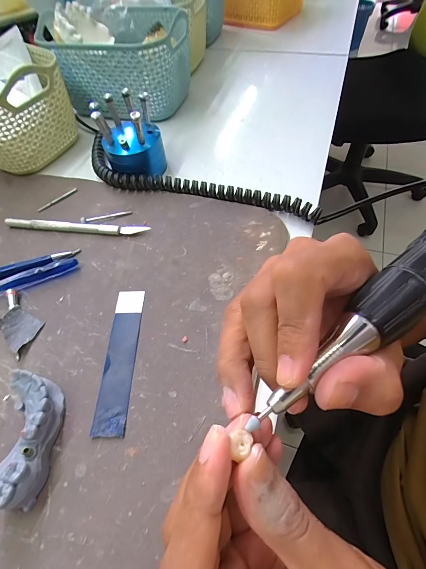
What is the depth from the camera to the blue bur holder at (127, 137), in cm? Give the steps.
Edge pixels: (124, 87), (156, 176)
Physical size parallel to the image plane: about 9.4 cm
Size in the image = sqrt((156 - 124)^2 + (176 - 87)^2) = 95 px
Focal length: about 300 px
Distance = focal length * physical size / size in the image = 300 * 9.4 / 95 = 29.7 cm
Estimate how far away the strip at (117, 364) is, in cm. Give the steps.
Edge pixels: (128, 291), (106, 438)
Physical size parallel to the image plane: about 10.3 cm
Size in the image = sqrt((128 - 106)^2 + (438 - 291)^2) = 149 px
Distance = focal length * physical size / size in the image = 300 * 10.3 / 149 = 20.7 cm
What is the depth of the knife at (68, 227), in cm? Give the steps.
Edge pixels: (5, 223), (146, 231)
Physical size parallel to the image plane: about 13.2 cm
Size in the image = sqrt((146 - 5)^2 + (231 - 223)^2) = 141 px
Distance = focal length * physical size / size in the image = 300 * 13.2 / 141 = 28.1 cm
